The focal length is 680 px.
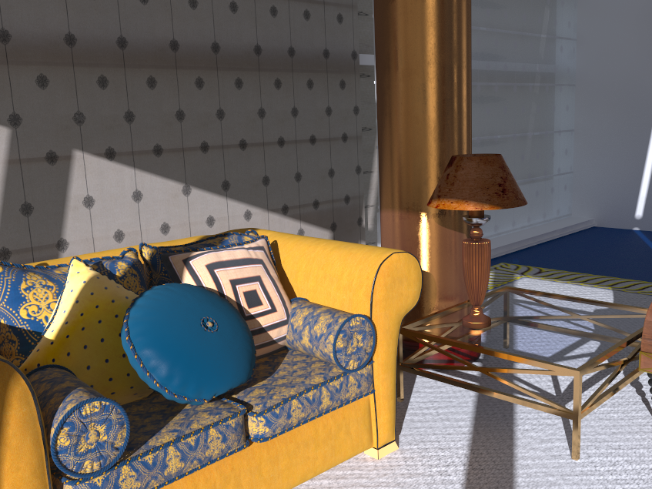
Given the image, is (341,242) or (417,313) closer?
(341,242)

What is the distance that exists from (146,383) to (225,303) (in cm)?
37

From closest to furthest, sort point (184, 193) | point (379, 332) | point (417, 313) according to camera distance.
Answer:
point (379, 332) → point (417, 313) → point (184, 193)

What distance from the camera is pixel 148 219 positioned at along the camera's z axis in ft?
14.1

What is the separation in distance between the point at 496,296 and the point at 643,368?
9.00 metres

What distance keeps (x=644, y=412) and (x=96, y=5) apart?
11.7 ft

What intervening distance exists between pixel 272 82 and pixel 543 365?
302 cm

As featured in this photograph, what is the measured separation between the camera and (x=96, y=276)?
2307 millimetres

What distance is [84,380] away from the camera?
219cm

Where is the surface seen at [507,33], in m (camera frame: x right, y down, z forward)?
(1.77, -2.06, 6.63)

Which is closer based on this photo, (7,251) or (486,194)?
(486,194)

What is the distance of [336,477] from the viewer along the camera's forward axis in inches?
101

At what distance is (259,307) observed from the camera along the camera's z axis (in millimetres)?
2567

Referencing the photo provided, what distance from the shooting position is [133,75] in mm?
4138

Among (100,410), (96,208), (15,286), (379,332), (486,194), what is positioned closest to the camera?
(100,410)

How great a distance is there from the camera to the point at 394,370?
2689mm

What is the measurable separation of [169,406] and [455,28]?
2.24 meters

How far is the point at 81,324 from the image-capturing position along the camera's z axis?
2.18m

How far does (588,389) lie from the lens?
3249mm

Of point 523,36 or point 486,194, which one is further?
point 523,36

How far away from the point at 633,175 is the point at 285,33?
14.8 ft

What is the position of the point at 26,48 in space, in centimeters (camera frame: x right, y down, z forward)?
(-159, -104, 370)

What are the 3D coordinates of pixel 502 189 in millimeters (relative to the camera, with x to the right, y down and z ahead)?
(749, -232, 2877)
